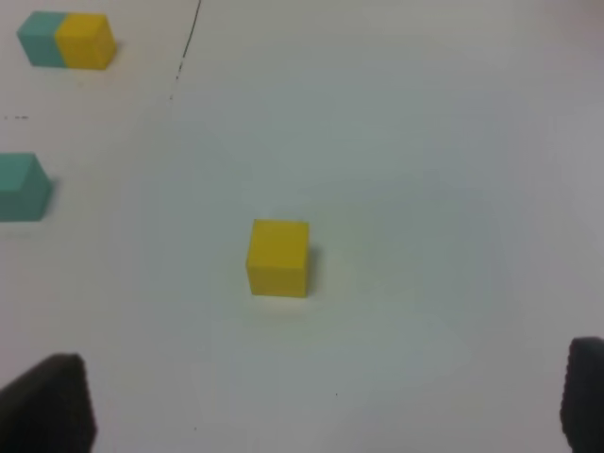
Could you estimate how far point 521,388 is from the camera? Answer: 362mm
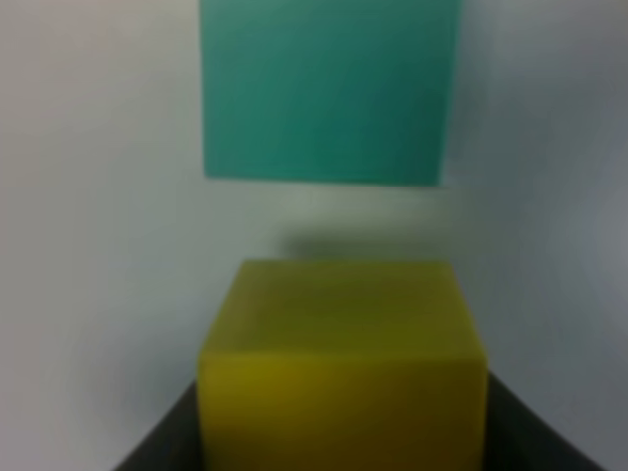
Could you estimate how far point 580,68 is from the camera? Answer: 134mm
